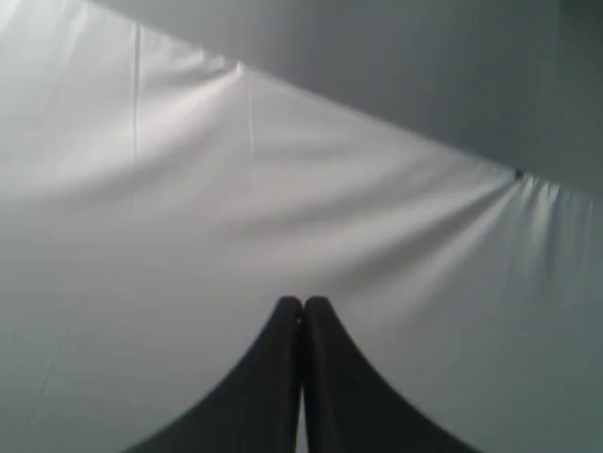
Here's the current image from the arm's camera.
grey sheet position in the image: (189,189)
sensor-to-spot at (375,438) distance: 2.4 inches
